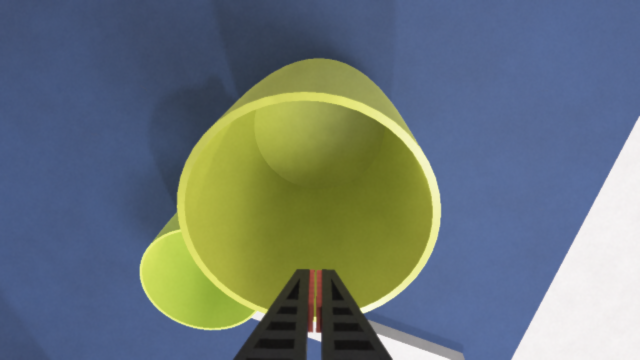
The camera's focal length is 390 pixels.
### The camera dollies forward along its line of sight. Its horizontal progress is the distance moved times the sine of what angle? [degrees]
25 degrees

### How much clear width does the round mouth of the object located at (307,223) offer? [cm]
11.3 centimetres

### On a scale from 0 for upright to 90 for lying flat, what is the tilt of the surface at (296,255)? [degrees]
1 degree

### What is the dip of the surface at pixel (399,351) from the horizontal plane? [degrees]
0 degrees

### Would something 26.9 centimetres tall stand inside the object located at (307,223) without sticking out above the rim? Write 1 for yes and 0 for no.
0

